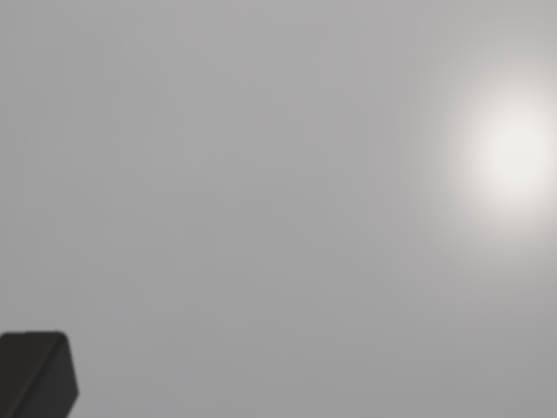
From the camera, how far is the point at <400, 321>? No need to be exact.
28 centimeters
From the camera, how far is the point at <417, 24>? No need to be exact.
37 centimeters
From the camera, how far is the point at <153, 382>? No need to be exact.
29 centimeters
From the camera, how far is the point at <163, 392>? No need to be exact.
29 centimeters
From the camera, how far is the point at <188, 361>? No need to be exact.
29 centimeters
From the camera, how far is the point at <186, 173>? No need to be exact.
34 centimeters
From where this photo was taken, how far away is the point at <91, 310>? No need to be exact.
31 centimeters
